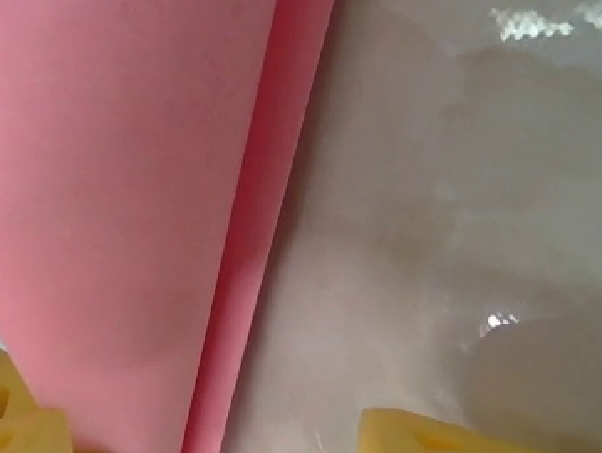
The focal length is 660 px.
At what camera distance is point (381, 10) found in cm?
9.4

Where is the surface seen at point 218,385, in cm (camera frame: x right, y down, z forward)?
(-1.6, 3.0, 12.6)

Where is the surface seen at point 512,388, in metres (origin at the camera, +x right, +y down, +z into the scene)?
(0.028, 0.022, 0.095)

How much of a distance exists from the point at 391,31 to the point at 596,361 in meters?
0.050

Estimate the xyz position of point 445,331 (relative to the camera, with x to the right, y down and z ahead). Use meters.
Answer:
(0.021, 0.015, 0.100)

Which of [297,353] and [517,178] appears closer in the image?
[517,178]

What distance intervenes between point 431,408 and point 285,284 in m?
0.033

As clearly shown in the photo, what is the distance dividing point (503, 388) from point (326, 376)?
1.37 inches

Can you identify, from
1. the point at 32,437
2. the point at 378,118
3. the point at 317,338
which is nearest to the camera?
the point at 32,437

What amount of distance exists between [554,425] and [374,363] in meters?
0.029

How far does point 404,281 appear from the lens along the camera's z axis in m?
0.103

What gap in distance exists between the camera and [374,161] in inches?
3.99

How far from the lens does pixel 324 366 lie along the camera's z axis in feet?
0.397

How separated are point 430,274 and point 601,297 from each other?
0.023 m

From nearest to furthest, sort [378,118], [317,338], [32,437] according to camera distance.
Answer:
[32,437] → [378,118] → [317,338]

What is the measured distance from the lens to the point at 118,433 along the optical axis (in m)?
0.121

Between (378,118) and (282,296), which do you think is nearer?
(378,118)

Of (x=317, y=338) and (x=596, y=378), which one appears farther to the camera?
(x=317, y=338)

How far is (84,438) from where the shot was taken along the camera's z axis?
12.2 cm

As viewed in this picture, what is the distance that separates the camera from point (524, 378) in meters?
0.093

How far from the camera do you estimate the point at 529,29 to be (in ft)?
0.264

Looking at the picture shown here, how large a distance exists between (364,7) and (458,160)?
1.02 inches

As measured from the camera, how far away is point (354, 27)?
0.098m
